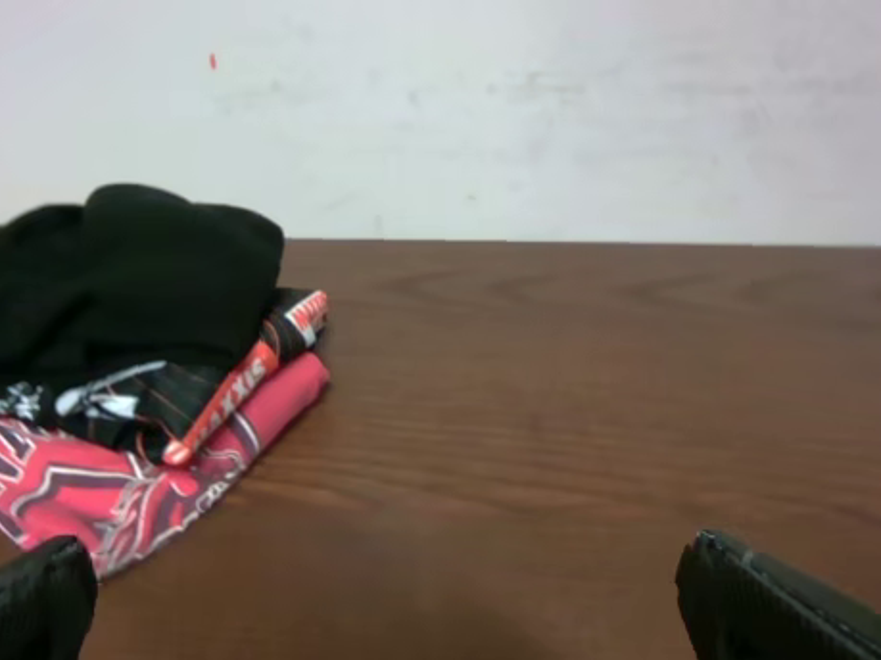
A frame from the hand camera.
Prompt: distance from camera to the cloth seen at (118, 281)? Answer in centimeters. Reply in plain English.
Response: Somewhere near 31.9 cm.

Prompt: left/right distance from the fingertips to the cloth seen at (118, 281)
Answer in centimeters. Reply in plain English.
Response: That's 13.9 cm left.

